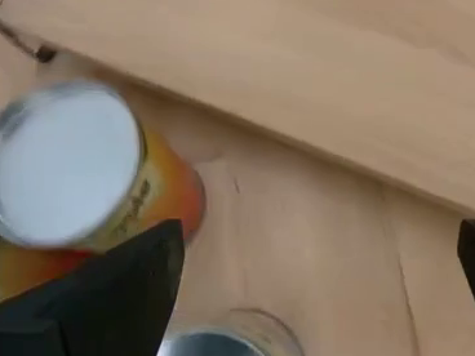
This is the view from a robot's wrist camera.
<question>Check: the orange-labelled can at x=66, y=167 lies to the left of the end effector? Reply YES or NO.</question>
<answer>YES.</answer>
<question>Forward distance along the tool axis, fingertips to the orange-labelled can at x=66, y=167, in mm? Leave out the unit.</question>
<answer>50</answer>
